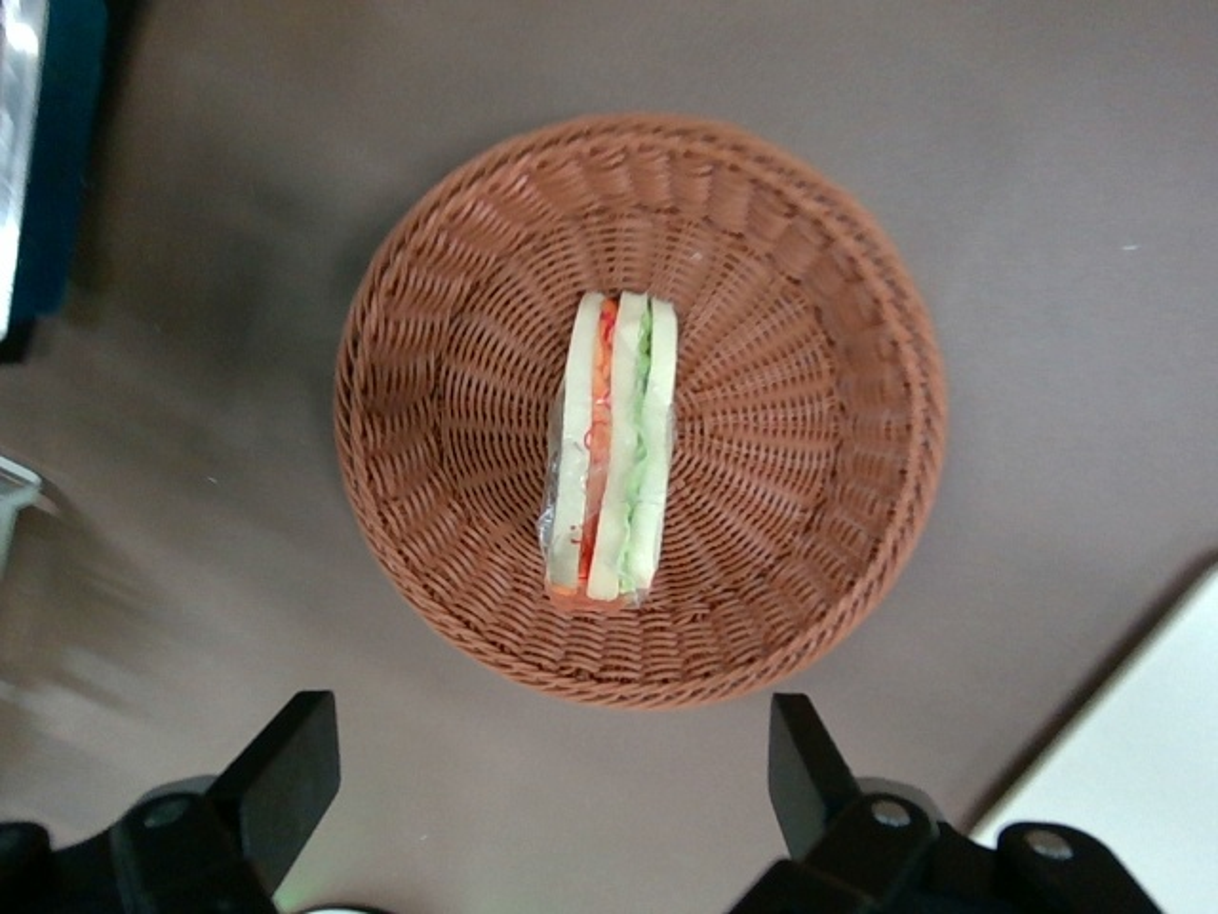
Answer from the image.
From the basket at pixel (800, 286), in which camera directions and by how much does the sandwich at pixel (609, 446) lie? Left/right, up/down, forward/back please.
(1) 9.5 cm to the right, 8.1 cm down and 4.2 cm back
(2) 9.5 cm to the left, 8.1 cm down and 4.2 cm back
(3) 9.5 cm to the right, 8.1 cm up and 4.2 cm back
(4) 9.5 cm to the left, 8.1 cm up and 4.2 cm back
(2)
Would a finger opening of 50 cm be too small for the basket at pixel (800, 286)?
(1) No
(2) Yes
(1)
